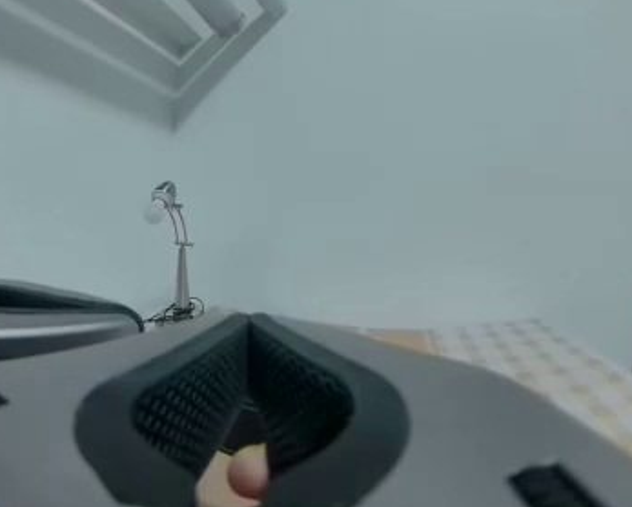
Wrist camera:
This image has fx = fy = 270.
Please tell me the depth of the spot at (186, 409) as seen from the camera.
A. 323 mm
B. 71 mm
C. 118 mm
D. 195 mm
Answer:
B
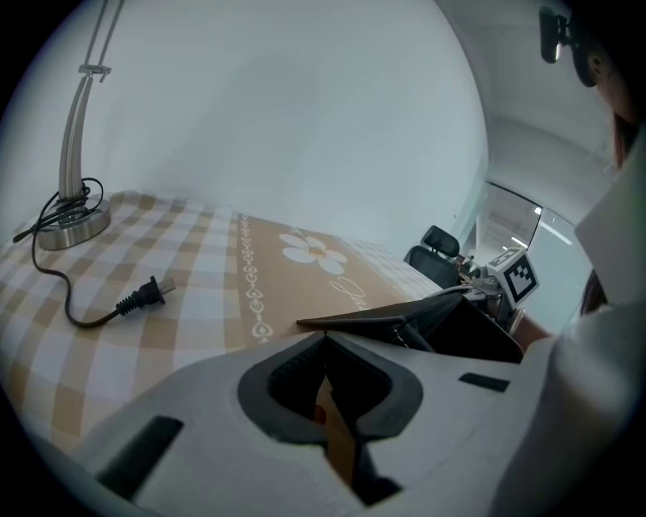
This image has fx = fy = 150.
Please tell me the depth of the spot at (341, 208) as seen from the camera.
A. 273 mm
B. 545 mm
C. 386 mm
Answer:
B
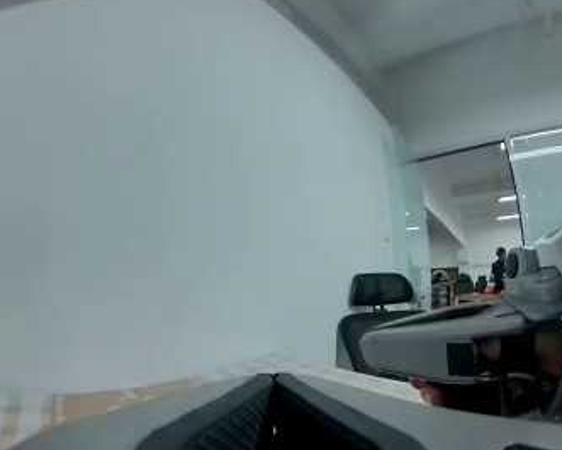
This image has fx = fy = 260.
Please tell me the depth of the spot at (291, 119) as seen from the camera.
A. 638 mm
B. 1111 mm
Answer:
B
